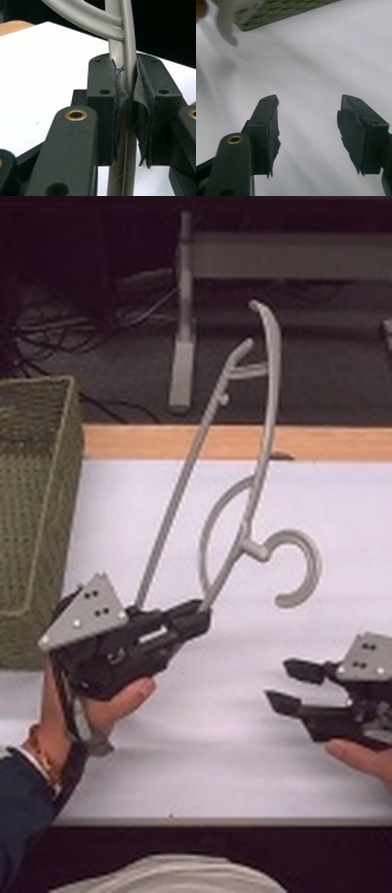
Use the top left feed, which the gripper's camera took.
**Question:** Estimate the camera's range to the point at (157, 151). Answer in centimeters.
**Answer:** 8.8 centimeters

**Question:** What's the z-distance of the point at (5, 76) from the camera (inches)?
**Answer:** 15.0 inches

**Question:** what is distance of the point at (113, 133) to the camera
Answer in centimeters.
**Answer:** 8.6 centimeters

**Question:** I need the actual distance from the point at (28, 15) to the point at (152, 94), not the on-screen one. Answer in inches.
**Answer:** 58.5 inches

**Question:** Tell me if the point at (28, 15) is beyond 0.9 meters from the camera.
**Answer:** yep

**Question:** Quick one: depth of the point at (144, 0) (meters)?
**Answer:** 0.997 meters

